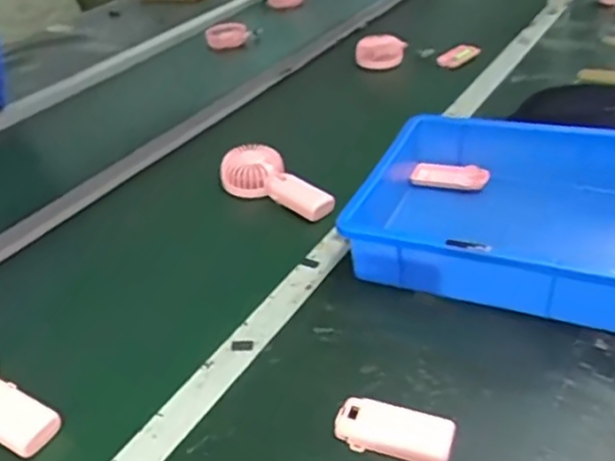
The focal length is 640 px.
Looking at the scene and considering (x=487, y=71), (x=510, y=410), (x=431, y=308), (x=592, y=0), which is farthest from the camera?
(x=592, y=0)

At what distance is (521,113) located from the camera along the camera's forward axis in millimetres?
949

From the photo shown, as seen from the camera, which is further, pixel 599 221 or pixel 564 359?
pixel 599 221

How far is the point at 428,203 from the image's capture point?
85.6 centimetres

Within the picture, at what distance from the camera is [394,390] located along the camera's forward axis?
583 millimetres

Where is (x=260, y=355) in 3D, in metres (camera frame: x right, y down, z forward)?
(-0.046, 0.123, 0.628)

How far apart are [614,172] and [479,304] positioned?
288 mm

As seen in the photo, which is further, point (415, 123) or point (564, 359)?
point (415, 123)

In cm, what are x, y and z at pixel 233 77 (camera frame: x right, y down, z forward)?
(-17.7, -36.4, 153.1)

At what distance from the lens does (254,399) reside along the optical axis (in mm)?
580

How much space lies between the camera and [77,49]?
1725 millimetres

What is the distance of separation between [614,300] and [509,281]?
90 mm

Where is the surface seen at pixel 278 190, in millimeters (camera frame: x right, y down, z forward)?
(-39, -55, 871)

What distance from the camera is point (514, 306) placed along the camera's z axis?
646mm

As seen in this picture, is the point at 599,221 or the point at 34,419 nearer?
the point at 34,419

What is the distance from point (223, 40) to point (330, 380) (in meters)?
1.04

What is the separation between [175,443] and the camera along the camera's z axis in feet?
1.76

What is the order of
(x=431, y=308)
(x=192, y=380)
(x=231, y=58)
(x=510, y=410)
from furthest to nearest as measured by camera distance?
(x=231, y=58), (x=431, y=308), (x=192, y=380), (x=510, y=410)

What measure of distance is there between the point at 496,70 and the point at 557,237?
0.59 metres

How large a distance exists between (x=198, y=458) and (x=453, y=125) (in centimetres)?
54.6

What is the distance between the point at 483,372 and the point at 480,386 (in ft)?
0.07

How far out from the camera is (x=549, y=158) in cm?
81.4

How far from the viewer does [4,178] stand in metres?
1.24
